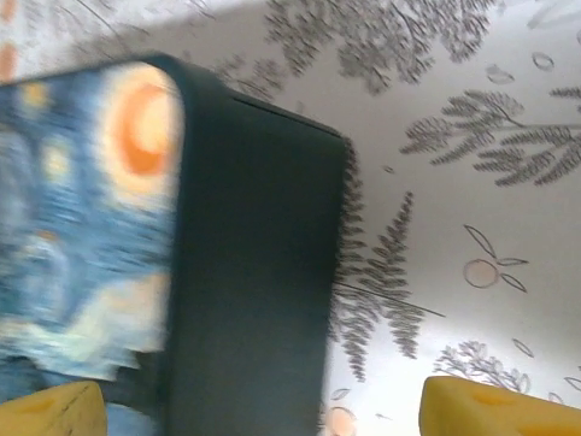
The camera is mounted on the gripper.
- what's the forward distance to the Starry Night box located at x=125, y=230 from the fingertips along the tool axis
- 2.6 centimeters
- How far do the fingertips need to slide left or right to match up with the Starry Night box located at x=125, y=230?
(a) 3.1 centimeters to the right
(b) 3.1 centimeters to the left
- b
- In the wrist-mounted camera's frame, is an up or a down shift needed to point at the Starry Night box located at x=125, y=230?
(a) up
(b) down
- a
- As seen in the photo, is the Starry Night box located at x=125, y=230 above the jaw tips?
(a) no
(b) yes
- b
